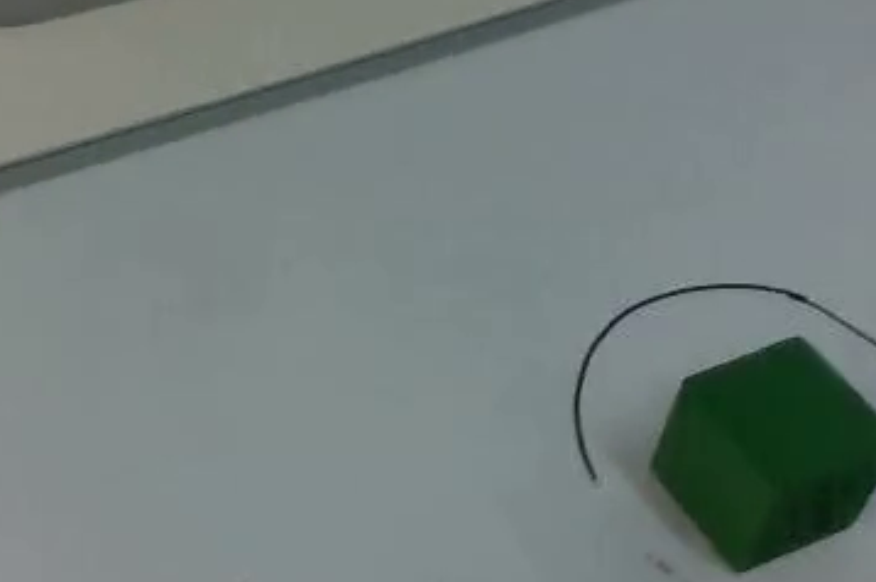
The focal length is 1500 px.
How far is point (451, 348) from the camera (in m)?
0.556
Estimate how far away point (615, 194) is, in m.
0.618
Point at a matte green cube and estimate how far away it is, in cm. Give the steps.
Pixel: (772, 453)
Edge pixels: (705, 370), (838, 530)
Size in the image = √((838 − 705)² + (530 − 370)²) = 208 px
Real size ≈ 7.1 cm
Distance from the camera = focal length × real size / size in the image = 1500 × 7.1 / 208 = 51.2 cm
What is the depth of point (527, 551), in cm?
49.6
